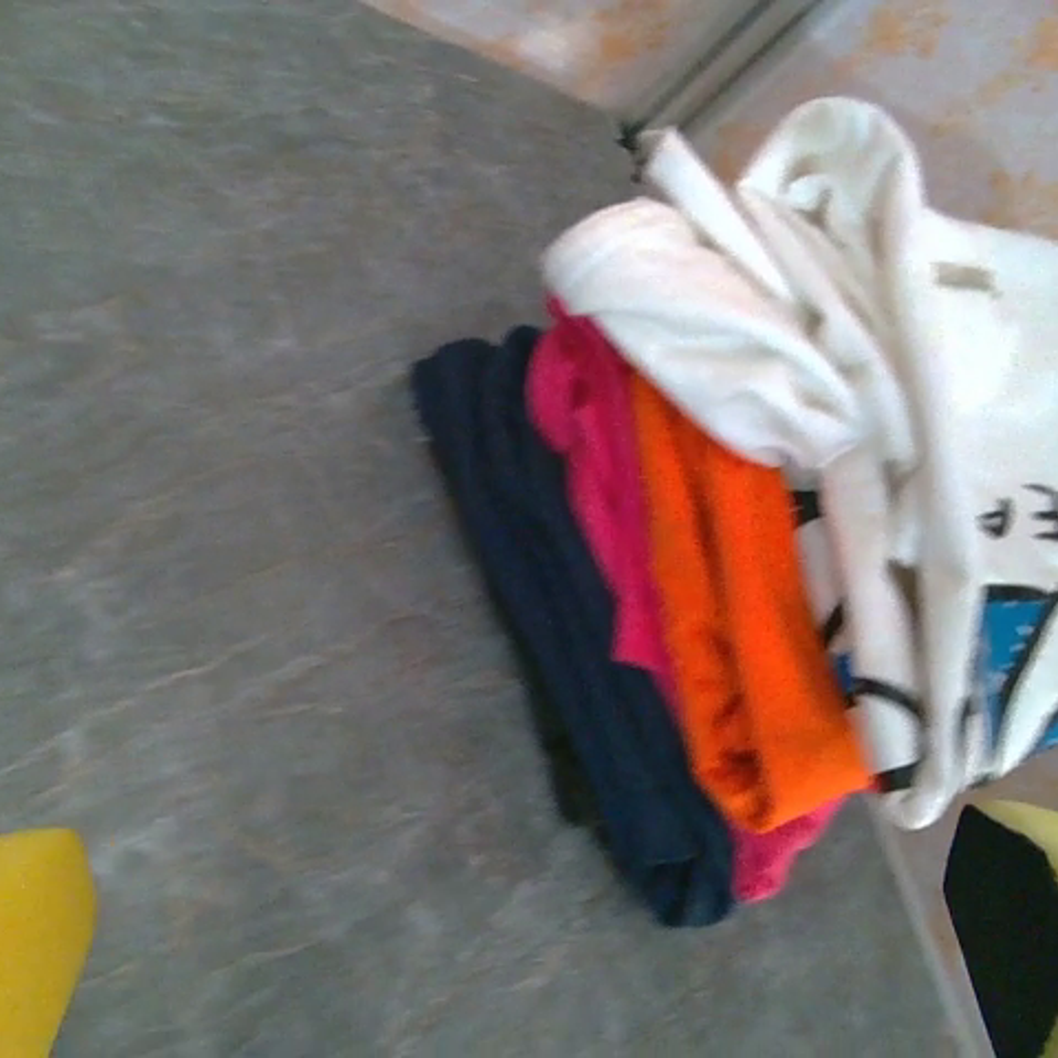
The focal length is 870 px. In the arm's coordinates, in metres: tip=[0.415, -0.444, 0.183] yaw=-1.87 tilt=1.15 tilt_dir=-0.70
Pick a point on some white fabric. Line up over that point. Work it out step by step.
White fabric: pixel (880, 347)
Going straight down, the gripper lands at: (69, 959)
Gap right in the image: about 0.153 m
Gap up in the image: about 0.169 m
Image right, in the arm's axes = (cos(yaw), sin(yaw)) = (cos(-1.87), sin(-1.87)) = (-0.295, -0.956)
Image up, in the arm's axes = (-sin(yaw), cos(yaw)) = (0.956, -0.295)
Move = gap right * image right + gap up * image up = 0.153 * (-0.295, -0.956) + 0.169 * (0.956, -0.295) = (0.116, -0.196) m
Goal = tip + move = (0.415, -0.444) + (0.116, -0.196) = (0.531, -0.640) m
Distance to move = sqrt(0.116^2 + (-0.196)^2) = 0.228 m
Lined up already (within 0.02 m)? 0.228 >= 0.02, so no
